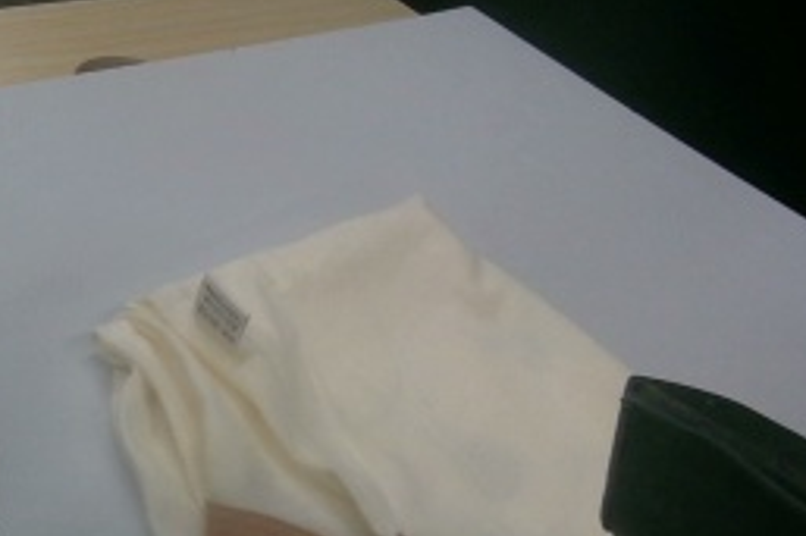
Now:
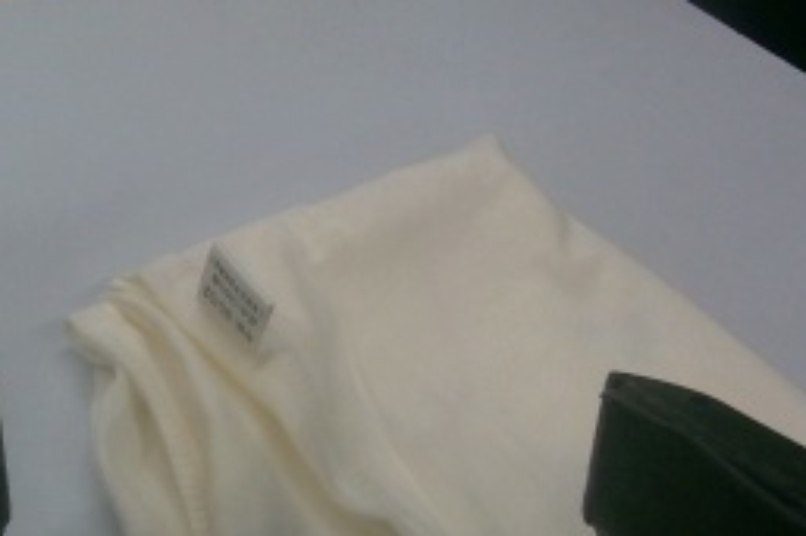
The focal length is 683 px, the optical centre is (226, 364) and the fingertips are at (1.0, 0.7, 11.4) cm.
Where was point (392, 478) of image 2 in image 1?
[338, 446]
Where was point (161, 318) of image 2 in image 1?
[165, 330]
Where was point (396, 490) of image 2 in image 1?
[341, 454]
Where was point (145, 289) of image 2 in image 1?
[153, 309]
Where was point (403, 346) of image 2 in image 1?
[349, 353]
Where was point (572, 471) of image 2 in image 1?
[481, 447]
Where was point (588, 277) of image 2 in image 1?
[494, 304]
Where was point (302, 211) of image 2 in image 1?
[270, 252]
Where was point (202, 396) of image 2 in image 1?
[197, 385]
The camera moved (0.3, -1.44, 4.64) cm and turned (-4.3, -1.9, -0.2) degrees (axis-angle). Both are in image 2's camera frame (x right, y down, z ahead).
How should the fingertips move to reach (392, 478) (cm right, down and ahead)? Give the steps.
Match in image 1: (338, 446)
Lens distortion: small
With the camera's turn undone = (338, 446) rotated by (4.3, 1.9, 0.2) degrees = (360, 395)
Shift in y = 395 - 478 = -83 px
Pixels from centre = 395 - 364 = 31 px
Depth = (focal length · move down - pixels from centre · move ahead) / shift = (683 · (-1.44) - 31 · 4.64) / (-83) = (-983.52 - 143.84) / (-83) = -1127.36 / (-83) = 13.6 cm
Right of the camera = (x - centre x) · depth / focal length = (392 - 226) · 13.6 / 683 = 3.3 cm
Down from the camera = (y - centre y) · depth / focal length = (478 - 364) · 13.6 / 683 = 2.3 cm
From the fingertips = (right, down, depth) - fingertips = (3.3, 2.3, 13.6) - (1.0, 0.7, 11.4) = (2.3, 1.6, 2.2) cm
Is that point where the fingertips would close? no
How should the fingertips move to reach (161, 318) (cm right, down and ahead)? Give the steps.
Match in image 1: (165, 330)
Lens distortion: small
With the camera's turn undone = (165, 330) rotated by (4.3, 1.9, 0.2) degrees = (188, 278)
Shift in y = 278 - 318 = -40 px
Pixels from centre = 278 - 364 = -86 px
Depth = (focal length · move down - pixels from centre · move ahead) / shift = (683 · (-1.44) - (-86) · 4.64) / (-40) = (-983.52 - (-399.04)) / (-40) = -584.48 / (-40) = 14.6 cm
Right of the camera = (x - centre x) · depth / focal length = (161 - 226) · 14.6 / 683 = -1.4 cm
Down from the camera = (y - centre y) · depth / focal length = (318 - 364) · 14.6 / 683 = -1.0 cm
From the fingertips = (right, down, depth) - fingertips = (-1.4, -1.0, 14.6) - (1.0, 0.7, 11.4) = (-2.4, -1.7, 3.2) cm
Is that point where the fingertips would close? no
